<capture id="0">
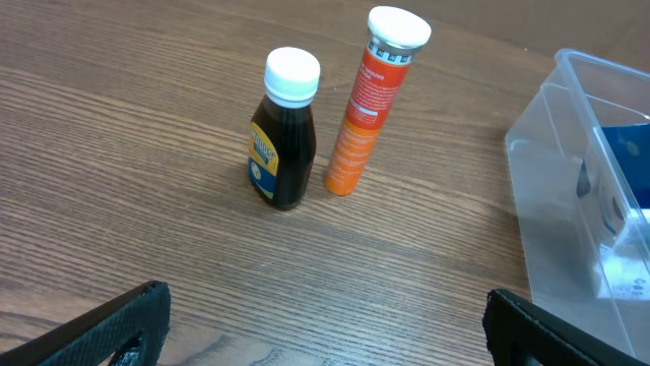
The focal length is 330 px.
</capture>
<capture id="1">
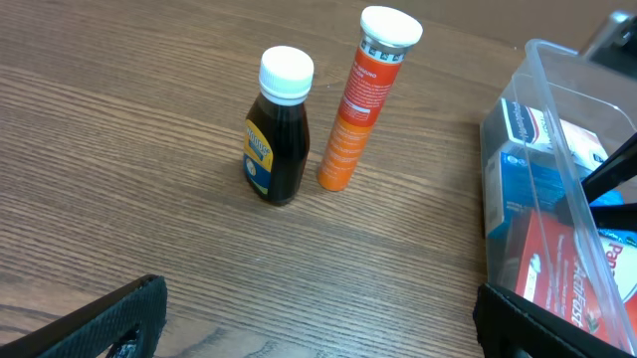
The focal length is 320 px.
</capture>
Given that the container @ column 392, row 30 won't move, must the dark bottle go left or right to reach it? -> right
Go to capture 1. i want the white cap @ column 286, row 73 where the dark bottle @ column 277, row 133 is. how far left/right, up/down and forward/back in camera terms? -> 0.008 m to the left; 0.029 m down; 0.026 m forward
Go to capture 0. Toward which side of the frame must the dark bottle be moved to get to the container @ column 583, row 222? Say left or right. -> right
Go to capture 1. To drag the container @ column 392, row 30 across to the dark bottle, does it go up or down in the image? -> down
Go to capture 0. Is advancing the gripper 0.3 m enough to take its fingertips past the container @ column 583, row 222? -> yes
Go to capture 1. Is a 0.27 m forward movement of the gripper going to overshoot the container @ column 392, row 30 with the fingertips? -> yes
